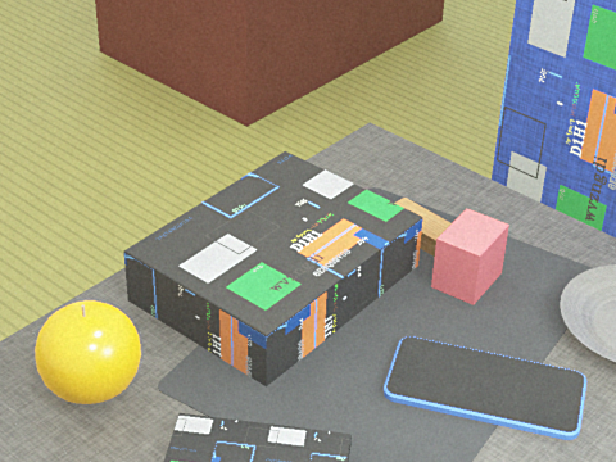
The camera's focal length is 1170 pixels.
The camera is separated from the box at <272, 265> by 100.1 centimetres.
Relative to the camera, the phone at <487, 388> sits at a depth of 95.9 centimetres.
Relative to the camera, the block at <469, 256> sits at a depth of 102.7 centimetres.
